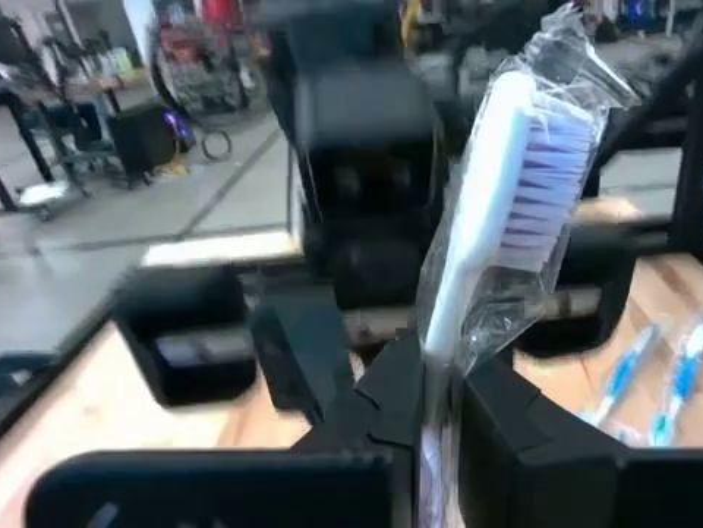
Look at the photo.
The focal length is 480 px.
From the lens, the spot at pixel x=53, y=214 is about 147.7 in away.
Looking through the camera, the spot at pixel x=257, y=335 is about 6.3 in away.
The range from the camera to the spot at pixel x=388, y=355 is 3.5 in.
A straight line from the spot at pixel x=53, y=214 to the spot at pixel x=388, y=355 would be 170.0 in long.
